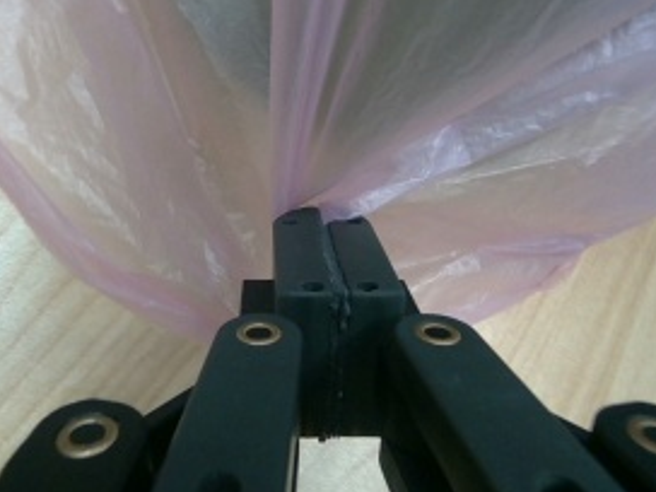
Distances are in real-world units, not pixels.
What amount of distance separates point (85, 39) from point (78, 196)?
0.045 metres

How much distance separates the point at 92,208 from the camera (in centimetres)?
11.0

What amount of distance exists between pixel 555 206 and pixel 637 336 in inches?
1.84

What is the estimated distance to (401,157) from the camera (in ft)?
0.442

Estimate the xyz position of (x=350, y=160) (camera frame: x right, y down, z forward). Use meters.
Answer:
(0.005, -0.021, 0.128)

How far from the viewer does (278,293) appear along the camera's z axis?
83mm

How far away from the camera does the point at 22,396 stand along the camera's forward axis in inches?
3.95

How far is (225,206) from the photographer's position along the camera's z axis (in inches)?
4.93

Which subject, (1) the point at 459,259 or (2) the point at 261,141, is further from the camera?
(1) the point at 459,259

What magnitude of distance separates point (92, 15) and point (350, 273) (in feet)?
0.320

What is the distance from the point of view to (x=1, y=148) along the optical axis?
107 millimetres

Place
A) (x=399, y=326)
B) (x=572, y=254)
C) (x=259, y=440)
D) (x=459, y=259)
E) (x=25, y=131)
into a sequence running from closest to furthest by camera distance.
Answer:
1. (x=259, y=440)
2. (x=399, y=326)
3. (x=25, y=131)
4. (x=459, y=259)
5. (x=572, y=254)

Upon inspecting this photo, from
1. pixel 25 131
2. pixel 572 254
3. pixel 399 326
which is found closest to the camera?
pixel 399 326

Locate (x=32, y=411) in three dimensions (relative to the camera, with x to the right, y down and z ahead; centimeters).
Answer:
(-6.0, 3.3, 10.0)

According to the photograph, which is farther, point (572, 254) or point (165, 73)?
point (572, 254)

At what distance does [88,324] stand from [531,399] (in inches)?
3.57

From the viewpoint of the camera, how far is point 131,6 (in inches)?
5.06

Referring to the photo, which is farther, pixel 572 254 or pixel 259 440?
pixel 572 254

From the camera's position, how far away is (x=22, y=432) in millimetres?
98

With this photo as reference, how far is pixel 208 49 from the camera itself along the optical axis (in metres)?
0.128

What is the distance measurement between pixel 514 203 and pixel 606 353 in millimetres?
51

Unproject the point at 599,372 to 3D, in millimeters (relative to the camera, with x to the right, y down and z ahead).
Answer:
(77, 36, 157)

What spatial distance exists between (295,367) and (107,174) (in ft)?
0.244
